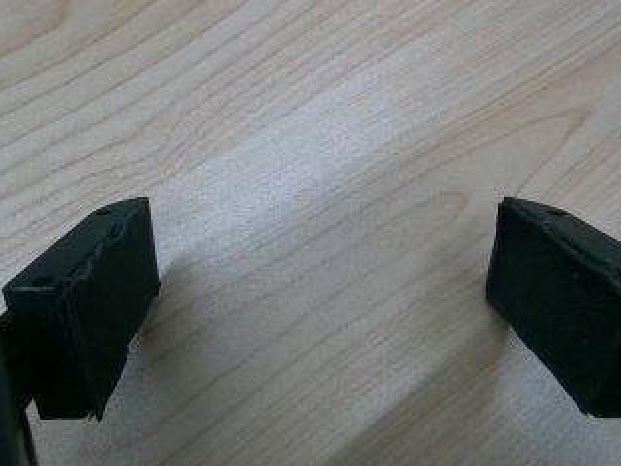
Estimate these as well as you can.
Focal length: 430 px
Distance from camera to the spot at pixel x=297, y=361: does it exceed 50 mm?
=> Yes.
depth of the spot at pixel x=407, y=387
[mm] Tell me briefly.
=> 93 mm from the camera.
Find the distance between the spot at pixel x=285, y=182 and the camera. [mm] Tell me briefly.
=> About 113 mm.
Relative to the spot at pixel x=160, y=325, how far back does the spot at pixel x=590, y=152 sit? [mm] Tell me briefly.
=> It's 24 mm deeper.
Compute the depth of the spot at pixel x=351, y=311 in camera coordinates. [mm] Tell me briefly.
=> Estimated at 100 mm.
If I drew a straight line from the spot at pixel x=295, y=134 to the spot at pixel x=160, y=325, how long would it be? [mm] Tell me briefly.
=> Around 61 mm.
